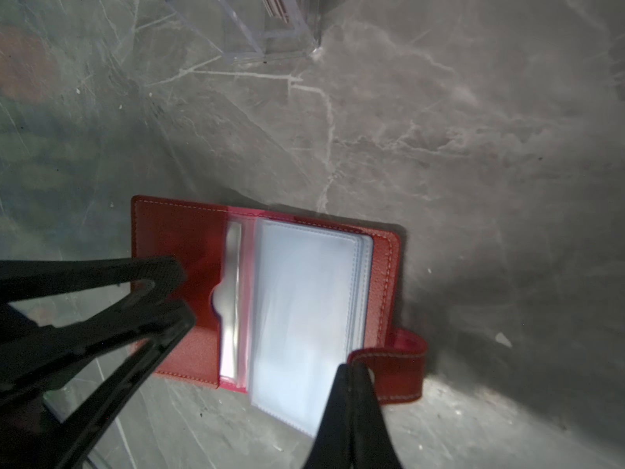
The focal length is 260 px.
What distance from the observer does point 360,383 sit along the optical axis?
0.081m

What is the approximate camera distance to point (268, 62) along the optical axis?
0.479ft

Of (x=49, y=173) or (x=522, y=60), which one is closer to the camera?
(x=522, y=60)

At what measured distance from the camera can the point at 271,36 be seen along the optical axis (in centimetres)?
13.8

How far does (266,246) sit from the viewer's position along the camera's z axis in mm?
147

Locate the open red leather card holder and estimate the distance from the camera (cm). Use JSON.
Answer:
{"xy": [177, 227], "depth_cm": 16.2}

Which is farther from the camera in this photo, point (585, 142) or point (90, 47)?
point (90, 47)

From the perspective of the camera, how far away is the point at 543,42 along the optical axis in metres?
0.080

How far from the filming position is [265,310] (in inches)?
5.99

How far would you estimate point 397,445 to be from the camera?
0.122 m

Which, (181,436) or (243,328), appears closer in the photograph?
(243,328)

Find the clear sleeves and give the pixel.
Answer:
(303, 304)

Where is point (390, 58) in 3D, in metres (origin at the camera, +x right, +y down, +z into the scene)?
(0.035, -0.072, 0.110)

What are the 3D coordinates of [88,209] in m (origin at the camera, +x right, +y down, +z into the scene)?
(-0.197, -0.022, 0.266)

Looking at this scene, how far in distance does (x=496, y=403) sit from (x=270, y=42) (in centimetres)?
19.0

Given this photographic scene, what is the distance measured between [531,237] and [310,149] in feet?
0.337

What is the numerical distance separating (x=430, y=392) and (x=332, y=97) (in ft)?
0.443

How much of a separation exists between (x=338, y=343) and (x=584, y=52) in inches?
5.60

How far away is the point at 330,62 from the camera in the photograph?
12.6 cm
